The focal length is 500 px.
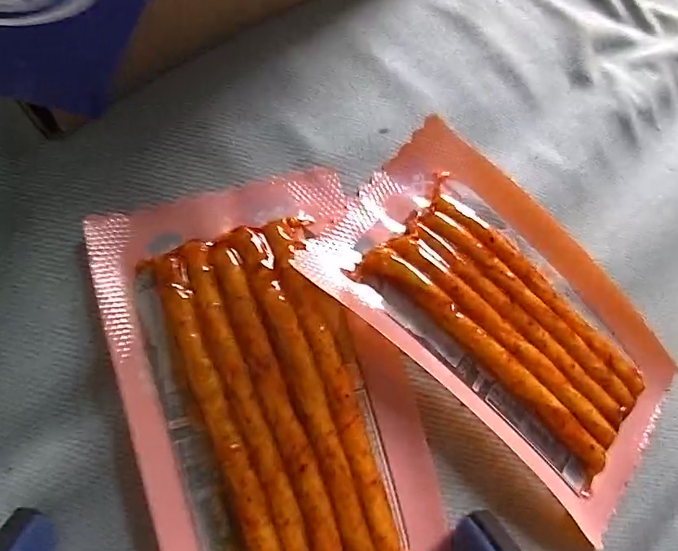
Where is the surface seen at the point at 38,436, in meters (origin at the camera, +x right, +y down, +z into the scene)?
(-0.069, 0.035, 0.097)

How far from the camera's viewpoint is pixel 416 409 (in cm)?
11.5

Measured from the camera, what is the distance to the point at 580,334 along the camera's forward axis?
0.420 feet

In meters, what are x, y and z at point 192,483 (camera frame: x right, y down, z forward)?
(-0.031, 0.045, 0.099)

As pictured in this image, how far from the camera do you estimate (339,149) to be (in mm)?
133

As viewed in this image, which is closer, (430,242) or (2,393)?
(2,393)

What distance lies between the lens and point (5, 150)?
0.117 meters

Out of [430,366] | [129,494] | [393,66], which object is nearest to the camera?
[129,494]

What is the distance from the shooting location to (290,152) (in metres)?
0.131

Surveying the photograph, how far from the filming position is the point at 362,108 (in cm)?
13.9

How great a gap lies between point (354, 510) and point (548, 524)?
0.055 meters

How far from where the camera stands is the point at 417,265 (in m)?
0.125

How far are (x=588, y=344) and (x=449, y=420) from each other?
48mm

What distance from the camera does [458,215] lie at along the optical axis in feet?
0.437

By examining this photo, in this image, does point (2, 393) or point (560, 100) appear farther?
point (560, 100)

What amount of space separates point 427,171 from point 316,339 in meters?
0.057

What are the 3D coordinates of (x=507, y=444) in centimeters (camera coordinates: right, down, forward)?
(4.3, 4.0, 11.6)

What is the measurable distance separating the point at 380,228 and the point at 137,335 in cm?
6.5

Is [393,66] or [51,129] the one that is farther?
[393,66]

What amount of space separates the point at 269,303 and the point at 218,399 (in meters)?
0.025

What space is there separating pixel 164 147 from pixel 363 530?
0.107 m

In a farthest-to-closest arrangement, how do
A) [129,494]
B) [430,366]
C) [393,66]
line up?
1. [393,66]
2. [430,366]
3. [129,494]

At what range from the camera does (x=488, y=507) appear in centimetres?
11.1
